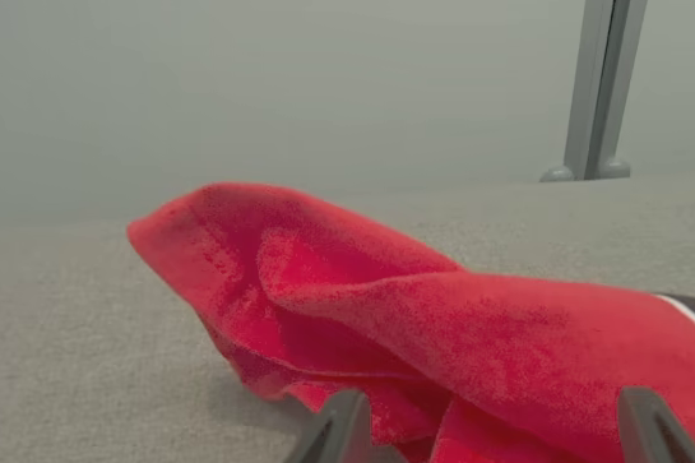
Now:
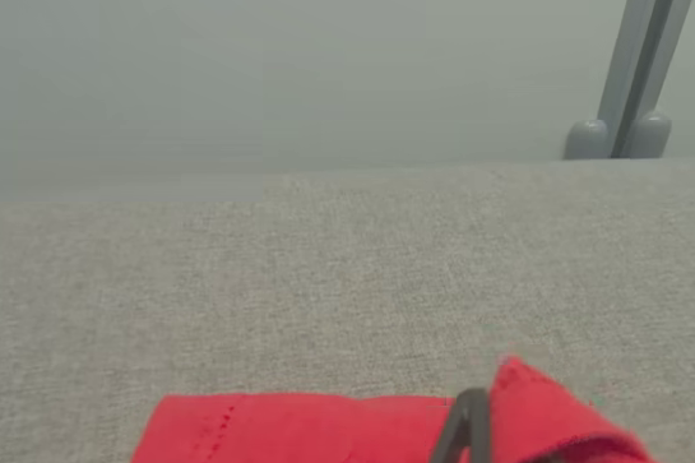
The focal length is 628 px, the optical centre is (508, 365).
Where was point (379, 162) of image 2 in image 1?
[378, 212]
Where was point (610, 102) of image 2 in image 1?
[573, 151]
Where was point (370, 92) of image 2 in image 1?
[367, 154]
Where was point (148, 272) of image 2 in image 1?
hidden
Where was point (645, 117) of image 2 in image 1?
[607, 163]
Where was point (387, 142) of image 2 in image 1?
[384, 194]
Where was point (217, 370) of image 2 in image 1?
hidden
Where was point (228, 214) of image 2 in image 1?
hidden
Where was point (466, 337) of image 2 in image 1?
hidden
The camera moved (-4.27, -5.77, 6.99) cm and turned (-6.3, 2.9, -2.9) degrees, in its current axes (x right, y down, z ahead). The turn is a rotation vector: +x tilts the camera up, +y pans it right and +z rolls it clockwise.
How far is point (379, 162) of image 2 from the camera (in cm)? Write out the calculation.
In image 1: (378, 212)
Lens distortion: small
With the camera's turn undone = (378, 212) rotated by (6.3, -2.9, 2.9) degrees = (349, 127)
Parallax in y = 127 - 162 = -35 px
Pixels from centre = 127 - 365 = -238 px
Depth = (focal length · move down - pixels from centre · move ahead) / parallax = (628 · (-5.77) - (-238) · 6.99) / (-35) = (-3623.56 - (-1663.62)) / (-35) = -1959.94 / (-35) = 56.0 cm
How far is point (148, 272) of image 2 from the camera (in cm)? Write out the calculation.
In image 1: hidden, so can't triangulate
Depth by eye ≈ 20.1 cm
